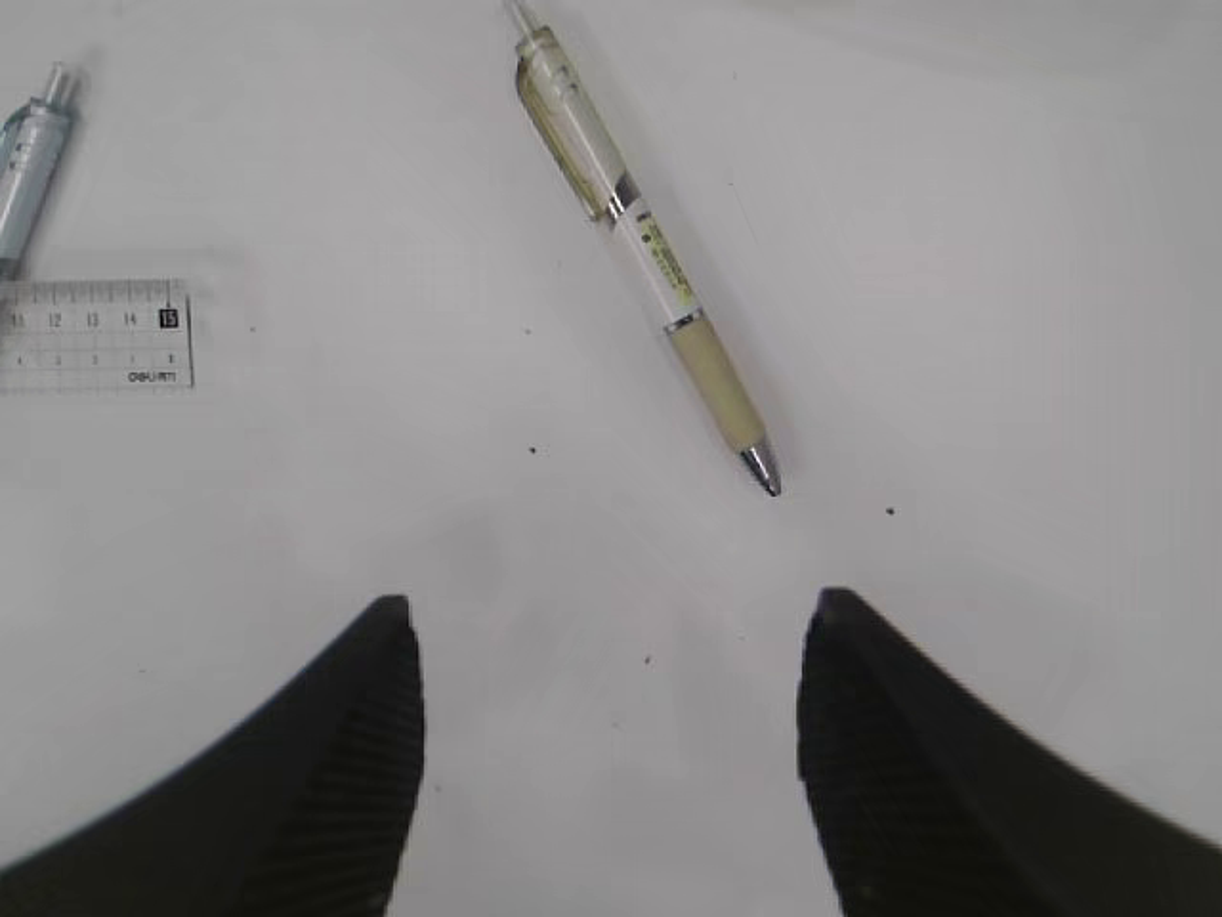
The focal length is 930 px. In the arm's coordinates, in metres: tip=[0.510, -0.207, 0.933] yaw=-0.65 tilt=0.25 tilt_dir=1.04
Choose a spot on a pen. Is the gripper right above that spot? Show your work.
Pen: pixel (554, 96)
Going straight down, the gripper lands at: (612, 422)
Error right in the image ≈ -0.015 m
Error up in the image ≈ 0.086 m
Image right, in the arm's axes = (cos(yaw), sin(yaw)) = (cos(-0.65), sin(-0.65)) = (0.796, -0.605)
Image up, in the arm's axes = (-sin(yaw), cos(yaw)) = (0.605, 0.796)
Move = error right × image right + error up × image up = -0.015 × (0.796, -0.605) + 0.086 × (0.605, 0.796) = (0.040, 0.078) m
Target = tip + move = (0.510, -0.207) + (0.040, 0.078) = (0.550, -0.129) m
Distance to move = √(0.040² + 0.078²) = 0.088 m
Lined up (within 0.02 m)? 0.088 ≥ 0.02, so no
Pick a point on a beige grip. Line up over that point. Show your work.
Beige grip: pixel (697, 344)
Going straight down, the gripper lands at: (612, 422)
Error right in the image ≈ 0.022 m
Error up in the image ≈ 0.022 m
Image right, in the arm's axes = (cos(yaw), sin(yaw)) = (cos(-0.65), sin(-0.65)) = (0.796, -0.605)
Image up, in the arm's axes = (-sin(yaw), cos(yaw)) = (0.605, 0.796)
Move = error right × image right + error up × image up = 0.022 × (0.796, -0.605) + 0.022 × (0.605, 0.796) = (0.031, 0.004) m
Target = tip + move = (0.510, -0.207) + (0.031, 0.004) = (0.541, -0.203) m
Distance to move = √(0.031² + 0.004²) = 0.031 m
Lined up to begin with (within 0.02 m)? 0.031 ≥ 0.02, so no
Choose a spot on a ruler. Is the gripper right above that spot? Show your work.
Ruler: pixel (73, 335)
Going straight down, the gripper lands at: (612, 422)
Error right in the image ≈ -0.142 m
Error up in the image ≈ 0.024 m
Image right, in the arm's axes = (cos(yaw), sin(yaw)) = (cos(-0.65), sin(-0.65)) = (0.796, -0.605)
Image up, in the arm's axes = (-sin(yaw), cos(yaw)) = (0.605, 0.796)
Move = error right × image right + error up × image up = -0.142 × (0.796, -0.605) + 0.024 × (0.605, 0.796) = (-0.099, 0.105) m
Target = tip + move = (0.510, -0.207) + (-0.099, 0.105) = (0.411, -0.102) m
Distance to move = √((-0.099)² + 0.105²) = 0.144 m
Lined up (within 0.02 m)? 0.144 ≥ 0.02, so no
